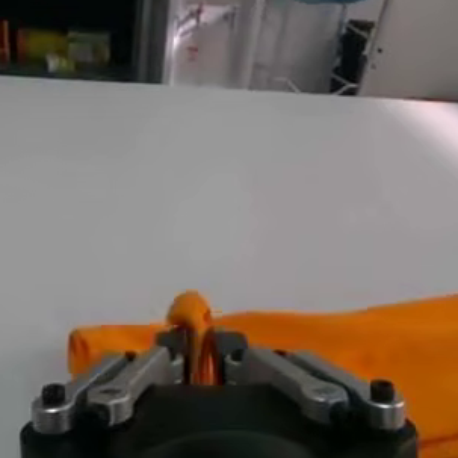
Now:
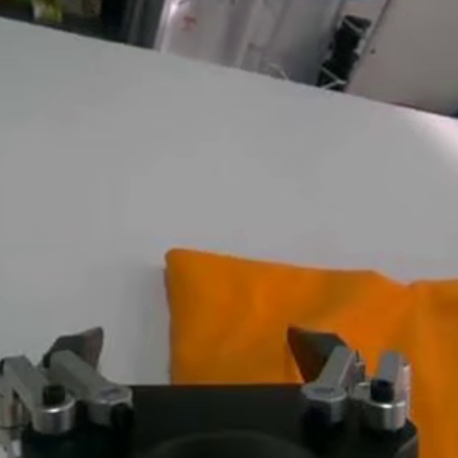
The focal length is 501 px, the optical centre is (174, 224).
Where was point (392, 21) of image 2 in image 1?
[393, 19]
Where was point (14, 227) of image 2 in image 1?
[6, 249]
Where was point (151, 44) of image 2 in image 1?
[160, 79]
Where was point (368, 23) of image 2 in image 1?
[371, 25]
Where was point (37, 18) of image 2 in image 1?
[51, 72]
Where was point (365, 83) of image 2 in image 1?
[376, 84]
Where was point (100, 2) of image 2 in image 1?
[108, 47]
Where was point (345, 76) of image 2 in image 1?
[356, 79]
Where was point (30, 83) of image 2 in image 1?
[25, 129]
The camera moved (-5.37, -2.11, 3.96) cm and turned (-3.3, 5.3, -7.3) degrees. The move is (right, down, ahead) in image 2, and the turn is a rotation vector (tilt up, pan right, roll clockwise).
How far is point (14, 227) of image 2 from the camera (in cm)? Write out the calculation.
In image 1: (6, 249)
Lens distortion: small
Corrected for the turn = (6, 249) rotated by (3.3, -5.3, 7.3) degrees = (-47, 195)
Shift in x = -47 − 14 = -61 px
Pixels from centre = -47 − 174 = -221 px
Depth = (focal length × move right − pixels from centre × move ahead) / shift = (501 × (-5.37) − (-221) × 3.96) / (-61) = (-2690.37 − (-875.16)) / (-61) = -1815.21 / (-61) = 29.8 cm
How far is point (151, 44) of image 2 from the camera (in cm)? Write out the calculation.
In image 1: (160, 79)
Lens distortion: small
Corrected for the turn = (160, 79) rotated by (3.3, -5.3, 7.3) degrees = (134, 43)
Shift in x = 134 − 151 = -17 px
Pixels from centre = 134 − 174 = -40 px
Depth = (focal length × move right − pixels from centre × move ahead) / shift = (501 × (-5.37) − (-40) × 3.96) / (-17) = (-2690.37 − (-158.4)) / (-17) = -2531.97 / (-17) = 148.9 cm
